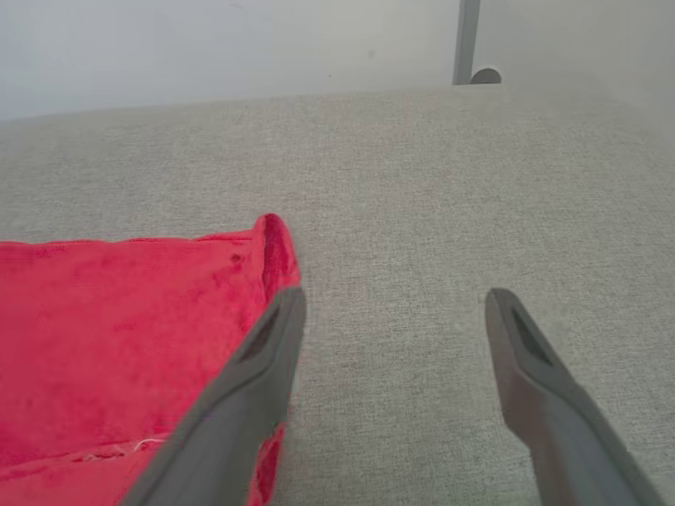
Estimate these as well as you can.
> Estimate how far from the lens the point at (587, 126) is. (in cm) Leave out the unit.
29.3
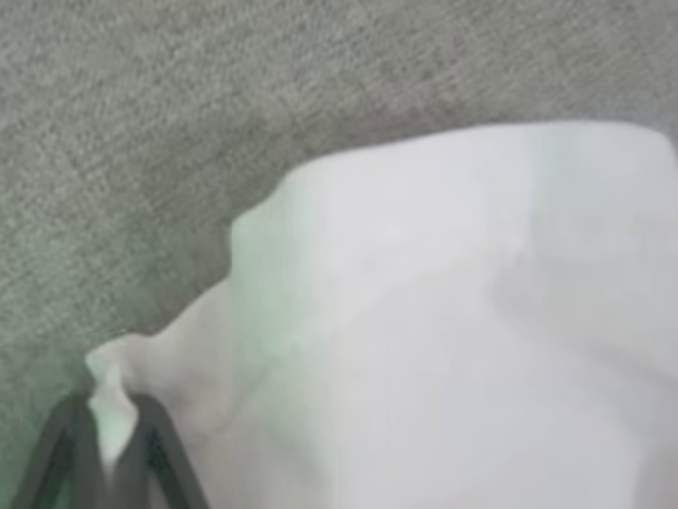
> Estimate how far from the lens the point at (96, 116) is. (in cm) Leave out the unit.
11.8
